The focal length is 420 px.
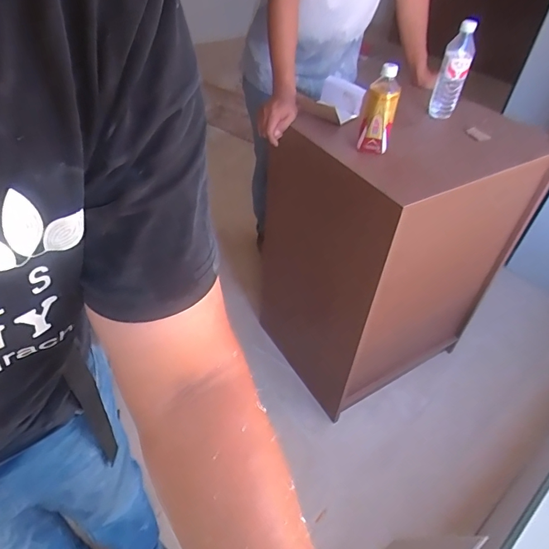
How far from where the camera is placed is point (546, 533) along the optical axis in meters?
1.092

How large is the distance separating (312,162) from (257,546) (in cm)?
100.9

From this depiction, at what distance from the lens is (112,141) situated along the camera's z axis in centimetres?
22.1

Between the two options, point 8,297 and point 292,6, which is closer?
point 8,297

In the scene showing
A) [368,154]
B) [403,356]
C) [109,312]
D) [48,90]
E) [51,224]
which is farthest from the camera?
[403,356]

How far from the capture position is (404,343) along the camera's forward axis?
1802mm

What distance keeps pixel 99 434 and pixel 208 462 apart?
376mm

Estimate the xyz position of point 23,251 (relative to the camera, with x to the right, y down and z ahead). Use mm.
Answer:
(-142, -13, 235)

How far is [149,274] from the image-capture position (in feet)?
0.864

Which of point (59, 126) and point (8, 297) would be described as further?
point (8, 297)

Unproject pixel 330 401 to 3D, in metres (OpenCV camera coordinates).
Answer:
(0.195, 0.445, 1.461)

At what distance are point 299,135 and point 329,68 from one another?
38.7cm

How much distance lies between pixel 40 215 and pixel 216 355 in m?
0.153

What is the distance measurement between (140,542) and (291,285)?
829 millimetres

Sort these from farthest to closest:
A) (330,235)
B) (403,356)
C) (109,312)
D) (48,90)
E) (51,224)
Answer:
(403,356) → (330,235) → (109,312) → (51,224) → (48,90)

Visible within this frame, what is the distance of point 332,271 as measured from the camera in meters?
1.198

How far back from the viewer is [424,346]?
1735 mm

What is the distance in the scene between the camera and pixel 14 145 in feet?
0.652

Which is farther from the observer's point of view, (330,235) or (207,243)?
(330,235)

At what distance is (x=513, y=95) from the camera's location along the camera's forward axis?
2.091 m

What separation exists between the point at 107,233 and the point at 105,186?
0.029 m

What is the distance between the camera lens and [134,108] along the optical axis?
0.717 feet

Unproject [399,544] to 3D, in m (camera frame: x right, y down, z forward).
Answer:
(0.474, 1.024, 1.577)
